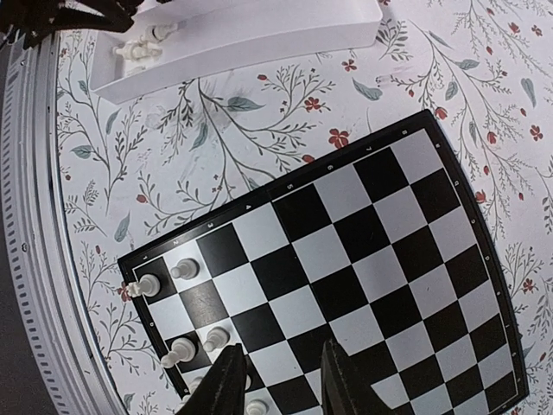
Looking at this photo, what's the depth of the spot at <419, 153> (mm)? 198 millimetres
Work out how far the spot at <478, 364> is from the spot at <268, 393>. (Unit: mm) 171 millimetres
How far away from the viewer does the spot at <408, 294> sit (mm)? 191 millimetres
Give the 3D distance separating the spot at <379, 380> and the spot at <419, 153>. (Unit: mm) 173 millimetres
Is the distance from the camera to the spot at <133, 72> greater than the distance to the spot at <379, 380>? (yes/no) Yes
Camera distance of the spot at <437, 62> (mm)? 218 millimetres
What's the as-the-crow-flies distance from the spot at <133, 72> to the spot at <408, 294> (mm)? 315 millimetres
